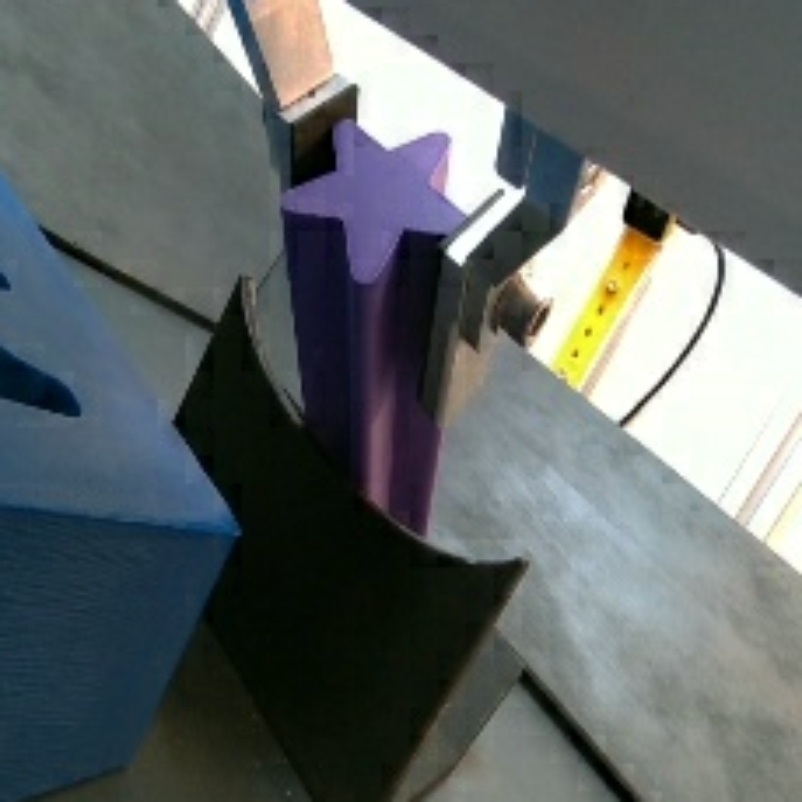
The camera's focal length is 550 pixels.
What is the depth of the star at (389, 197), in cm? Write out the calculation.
Physical size ~ 3.0 cm
Edge pixels: (335, 145), (426, 232)
Size in the image = sqrt((426 - 335)**2 + (232 - 145)**2) = 126 px
Distance from the camera = focal length * physical size / size in the image = 550 * 3.0 / 126 = 13.1 cm
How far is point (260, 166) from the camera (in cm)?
55.3
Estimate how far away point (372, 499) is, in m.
0.16
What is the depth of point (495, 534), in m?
0.39
